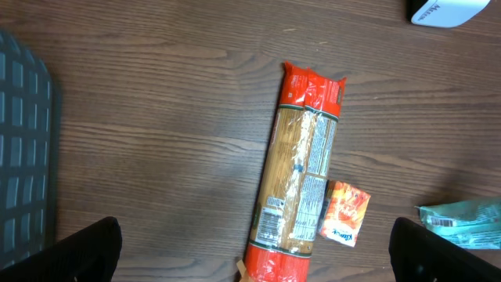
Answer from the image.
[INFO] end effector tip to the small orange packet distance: 10.7 inches
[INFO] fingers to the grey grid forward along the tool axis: 6.9 inches
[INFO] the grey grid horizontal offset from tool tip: 8.6 inches left
